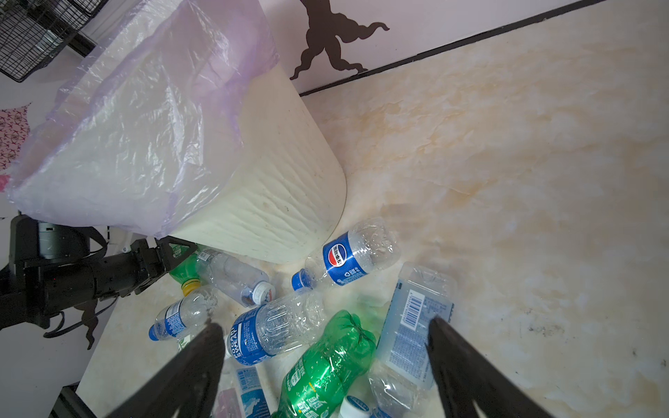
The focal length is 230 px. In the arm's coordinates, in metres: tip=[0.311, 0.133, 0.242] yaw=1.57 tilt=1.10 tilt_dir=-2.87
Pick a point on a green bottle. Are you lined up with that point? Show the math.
Green bottle: at (338, 359)
Where the gripper would land if it went straight down: (407, 346)
Gap right in the picture: about -0.075 m
Gap up in the picture: about -0.009 m
Picture right, in the arm's axes = (cos(yaw), sin(yaw)) = (cos(1.57), sin(1.57)) = (0.001, 1.000)
Picture up, in the arm's axes = (-sin(yaw), cos(yaw)) = (-1.000, 0.001)
Move = gap right * picture right + gap up * picture up = -0.075 * (0.001, 1.000) + (-0.009) * (-1.000, 0.001) = (0.009, -0.075) m
New position = tip + move = (0.311, 0.133) + (0.009, -0.075) = (0.320, 0.058) m
Distance to move = sqrt(0.009^2 + (-0.075)^2) = 0.076 m
Lined up (within 0.02 m)? 0.076 >= 0.02, so no
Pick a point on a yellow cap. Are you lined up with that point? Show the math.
Yellow cap: at (191, 285)
Where the gripper would land if it went straight down: (407, 346)
Gap right in the picture: about -0.371 m
Gap up in the picture: about 0.102 m
Picture right, in the arm's axes = (cos(yaw), sin(yaw)) = (cos(1.57), sin(1.57)) = (0.001, 1.000)
Picture up, in the arm's axes = (-sin(yaw), cos(yaw)) = (-1.000, 0.001)
Move = gap right * picture right + gap up * picture up = -0.371 * (0.001, 1.000) + 0.102 * (-1.000, 0.001) = (-0.102, -0.371) m
New position = tip + move = (0.311, 0.133) + (-0.102, -0.371) = (0.209, -0.238) m
Distance to move = sqrt((-0.102)^2 + (-0.371)^2) = 0.385 m
Lined up (within 0.02 m)? 0.385 >= 0.02, so no
